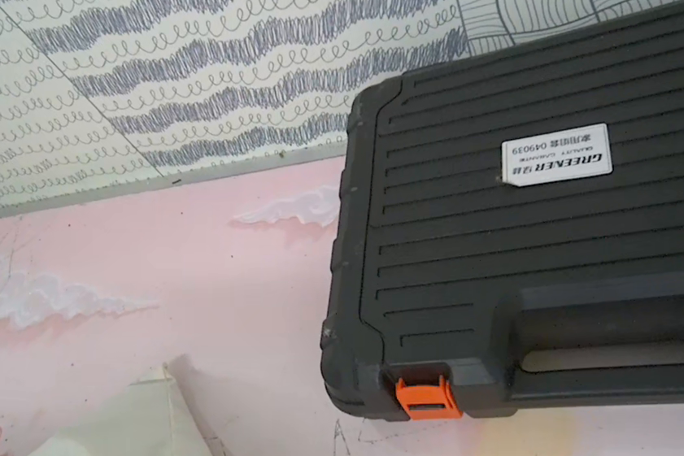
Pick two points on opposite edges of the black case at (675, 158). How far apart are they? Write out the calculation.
Actual span ~ 27.0 cm
Opposite edges: (671, 5), (683, 402)
Span in pixels = sqrt((683 - 671)**2 + (402 - 5)**2) = 397 px
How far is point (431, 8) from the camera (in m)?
0.460
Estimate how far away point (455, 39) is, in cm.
48.1
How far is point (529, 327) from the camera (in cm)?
35.2
